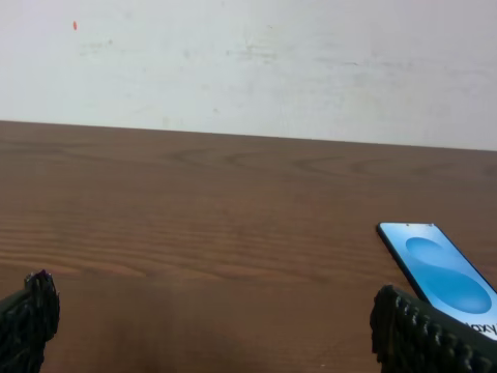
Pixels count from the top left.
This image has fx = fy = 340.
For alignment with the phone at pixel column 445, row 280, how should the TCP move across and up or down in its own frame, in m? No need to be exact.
right: 0.22, down: 0.15
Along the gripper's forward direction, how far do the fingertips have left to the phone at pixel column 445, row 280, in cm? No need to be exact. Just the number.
17
